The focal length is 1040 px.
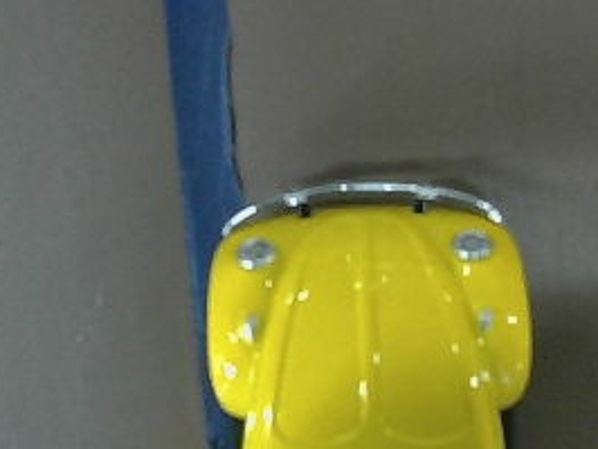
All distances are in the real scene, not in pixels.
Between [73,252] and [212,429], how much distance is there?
1.49 inches

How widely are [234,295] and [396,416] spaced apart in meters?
0.028

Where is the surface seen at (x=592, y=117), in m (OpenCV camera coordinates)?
(0.046, -0.017, 0.164)

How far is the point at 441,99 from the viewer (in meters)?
0.164

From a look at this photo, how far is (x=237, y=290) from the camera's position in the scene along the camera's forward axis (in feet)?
0.484

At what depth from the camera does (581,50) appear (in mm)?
162

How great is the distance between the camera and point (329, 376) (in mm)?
141

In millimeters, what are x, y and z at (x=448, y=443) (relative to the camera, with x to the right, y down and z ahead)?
(20, 29, 138)

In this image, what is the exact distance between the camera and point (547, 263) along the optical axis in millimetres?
168

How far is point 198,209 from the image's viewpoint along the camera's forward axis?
0.553 feet

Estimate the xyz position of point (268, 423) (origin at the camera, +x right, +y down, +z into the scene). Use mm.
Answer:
(-4, 27, 142)

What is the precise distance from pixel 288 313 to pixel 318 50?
4.4cm

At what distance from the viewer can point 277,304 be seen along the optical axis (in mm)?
145

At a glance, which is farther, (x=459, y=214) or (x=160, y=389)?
(x=160, y=389)

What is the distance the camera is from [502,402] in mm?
145

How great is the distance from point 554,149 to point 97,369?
8.3 cm

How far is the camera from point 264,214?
16.7 centimetres

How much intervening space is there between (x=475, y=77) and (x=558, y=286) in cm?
3.7

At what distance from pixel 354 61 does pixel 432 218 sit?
0.031 meters
